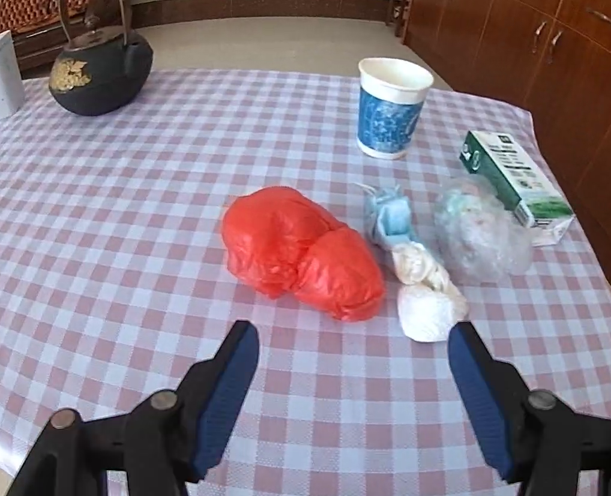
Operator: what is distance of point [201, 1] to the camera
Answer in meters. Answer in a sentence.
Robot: The range from the camera to point [201, 1] is 2.004 meters.
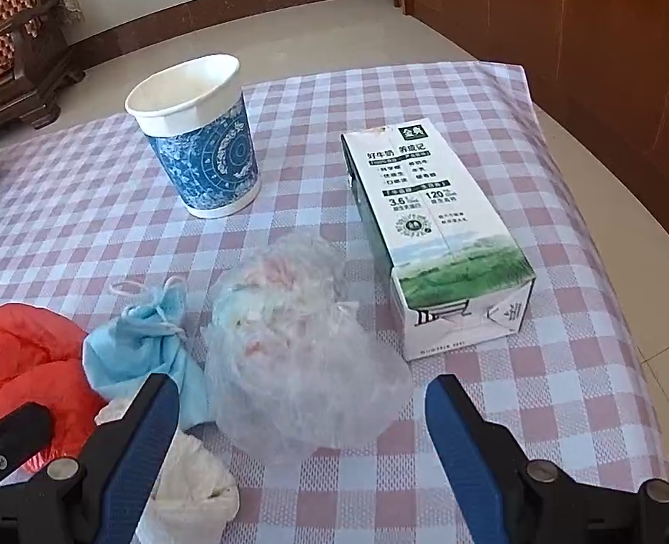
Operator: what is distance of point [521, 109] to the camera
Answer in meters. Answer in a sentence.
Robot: The range from the camera to point [521, 109] is 0.342 meters.
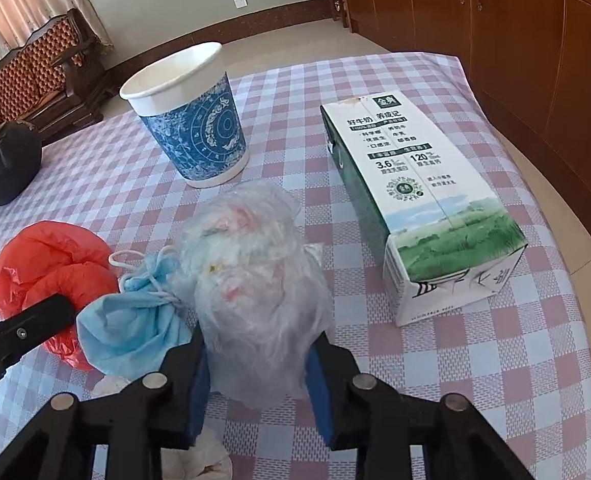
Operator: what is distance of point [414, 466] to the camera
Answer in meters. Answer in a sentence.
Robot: The range from the camera to point [414, 466] is 0.088 meters.
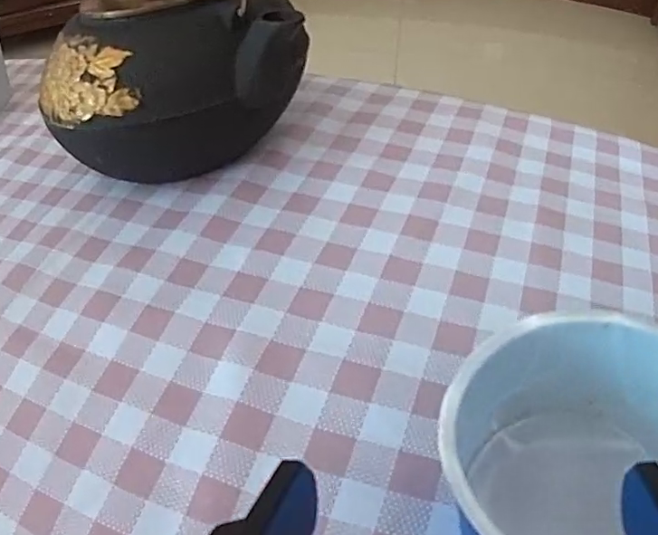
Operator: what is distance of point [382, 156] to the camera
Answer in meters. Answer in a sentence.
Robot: The range from the camera to point [382, 156] is 0.290 meters.
